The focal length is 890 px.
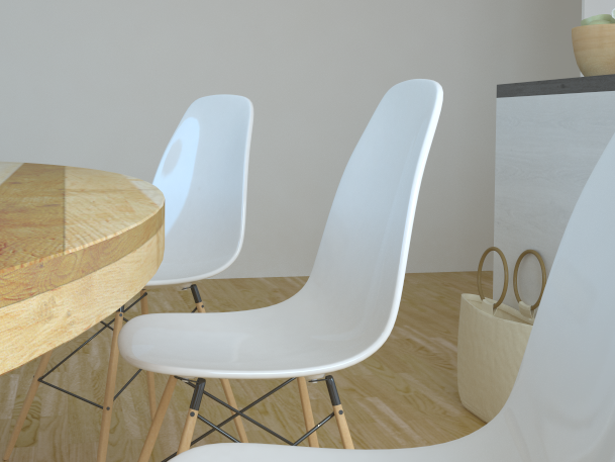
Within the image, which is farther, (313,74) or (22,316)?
(313,74)

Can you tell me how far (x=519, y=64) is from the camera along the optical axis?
5.13m

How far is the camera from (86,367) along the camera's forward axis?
304cm

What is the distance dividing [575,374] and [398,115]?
78cm

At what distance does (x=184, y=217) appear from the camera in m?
2.34

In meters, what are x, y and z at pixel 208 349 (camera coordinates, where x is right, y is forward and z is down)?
(-0.16, 1.49, 0.19)

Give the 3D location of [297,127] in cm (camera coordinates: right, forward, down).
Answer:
(-5, 482, -56)

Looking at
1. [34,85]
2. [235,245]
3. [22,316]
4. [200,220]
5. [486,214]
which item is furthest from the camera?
[486,214]

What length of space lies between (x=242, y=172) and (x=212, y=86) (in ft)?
8.55

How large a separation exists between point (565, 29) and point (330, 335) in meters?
4.15

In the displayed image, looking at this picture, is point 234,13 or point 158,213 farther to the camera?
point 234,13

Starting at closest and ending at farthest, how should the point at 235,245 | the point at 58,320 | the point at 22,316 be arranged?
the point at 22,316
the point at 58,320
the point at 235,245

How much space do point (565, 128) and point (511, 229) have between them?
40 centimetres

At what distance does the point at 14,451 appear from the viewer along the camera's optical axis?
226 centimetres

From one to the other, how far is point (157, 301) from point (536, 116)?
225 cm

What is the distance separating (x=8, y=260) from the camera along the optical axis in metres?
0.60

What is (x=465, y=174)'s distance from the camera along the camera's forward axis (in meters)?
5.12

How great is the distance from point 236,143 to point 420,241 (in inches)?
117

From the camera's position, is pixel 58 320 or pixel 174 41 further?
pixel 174 41

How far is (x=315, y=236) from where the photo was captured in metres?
4.92

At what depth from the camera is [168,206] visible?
2.38 m

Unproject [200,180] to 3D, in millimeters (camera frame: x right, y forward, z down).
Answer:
(-281, 2333, -133)

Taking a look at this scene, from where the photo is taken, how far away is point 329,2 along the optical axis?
4.79m
